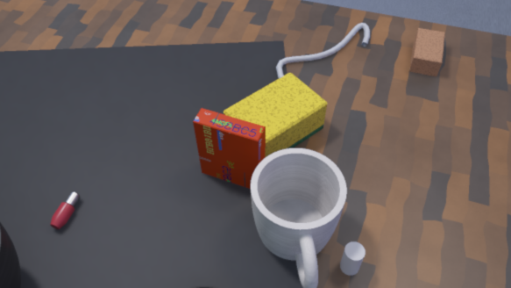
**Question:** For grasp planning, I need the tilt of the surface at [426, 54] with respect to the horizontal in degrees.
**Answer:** 2

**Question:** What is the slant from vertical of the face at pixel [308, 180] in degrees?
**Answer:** 5

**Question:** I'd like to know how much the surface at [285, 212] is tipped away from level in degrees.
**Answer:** 0

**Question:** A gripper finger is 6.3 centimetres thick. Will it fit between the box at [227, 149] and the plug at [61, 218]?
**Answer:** yes

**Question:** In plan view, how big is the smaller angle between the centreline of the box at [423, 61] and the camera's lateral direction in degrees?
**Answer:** 73

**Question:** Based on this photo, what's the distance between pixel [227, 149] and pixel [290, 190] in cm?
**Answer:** 6.8

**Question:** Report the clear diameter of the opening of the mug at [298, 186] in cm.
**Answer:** 6.3

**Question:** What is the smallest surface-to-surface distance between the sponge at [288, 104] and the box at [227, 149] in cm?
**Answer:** 0.6

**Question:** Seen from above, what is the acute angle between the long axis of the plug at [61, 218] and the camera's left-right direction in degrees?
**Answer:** 72

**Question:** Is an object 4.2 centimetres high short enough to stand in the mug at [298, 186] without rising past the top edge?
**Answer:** yes

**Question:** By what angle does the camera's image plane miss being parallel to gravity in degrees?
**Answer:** 52

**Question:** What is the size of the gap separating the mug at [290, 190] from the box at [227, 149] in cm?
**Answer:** 1.0

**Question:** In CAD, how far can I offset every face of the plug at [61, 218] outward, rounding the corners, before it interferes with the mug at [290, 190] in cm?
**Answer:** 16.3

